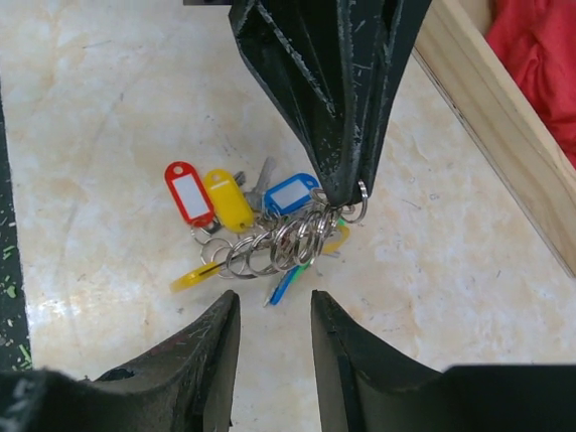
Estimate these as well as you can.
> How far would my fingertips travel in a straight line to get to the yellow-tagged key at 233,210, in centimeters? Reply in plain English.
roughly 13.3 cm
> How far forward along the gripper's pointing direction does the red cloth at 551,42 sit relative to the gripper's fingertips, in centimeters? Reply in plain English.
About 26.2 cm.
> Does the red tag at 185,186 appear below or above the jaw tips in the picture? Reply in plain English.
In the picture, the red tag at 185,186 is above the jaw tips.
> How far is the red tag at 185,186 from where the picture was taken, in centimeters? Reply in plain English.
27.0 cm.
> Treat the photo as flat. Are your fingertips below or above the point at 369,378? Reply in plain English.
The fingertips appear above the point at 369,378 in the photo.
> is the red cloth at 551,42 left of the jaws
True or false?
false
